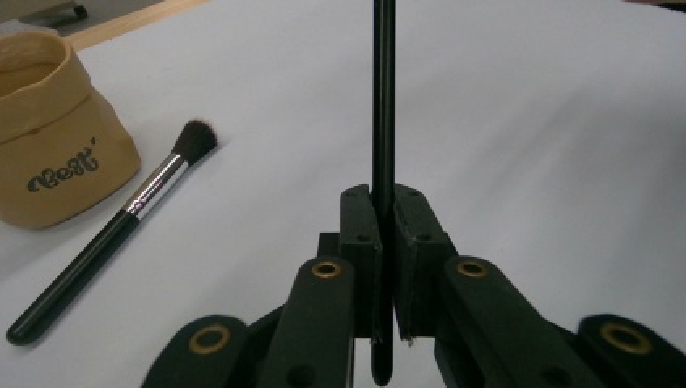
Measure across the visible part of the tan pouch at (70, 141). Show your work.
Real size ≈ 9.1 cm
Edge pixels: (70, 46), (70, 215)
Apparent size = 215 - 46 = 169 px
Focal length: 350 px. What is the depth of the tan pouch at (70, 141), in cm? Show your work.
Depth = focal length · real size / apparent size = 350 · 9.1 / 169 = 18.8 cm
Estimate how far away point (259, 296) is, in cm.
17.3
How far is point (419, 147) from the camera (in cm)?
23.3
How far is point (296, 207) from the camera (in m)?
0.206
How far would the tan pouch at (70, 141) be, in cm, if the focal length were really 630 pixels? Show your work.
Depth = focal length · real size / apparent size = 630 · 9.1 / 169 = 33.9 cm
